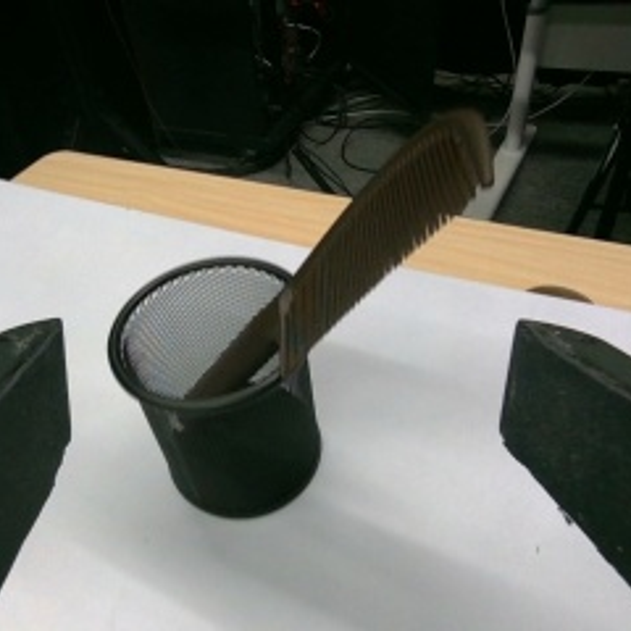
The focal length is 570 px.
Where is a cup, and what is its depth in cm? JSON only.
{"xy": [237, 440], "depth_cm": 24.0}
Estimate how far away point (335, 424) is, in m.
0.314
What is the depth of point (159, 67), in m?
1.600
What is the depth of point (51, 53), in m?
1.393
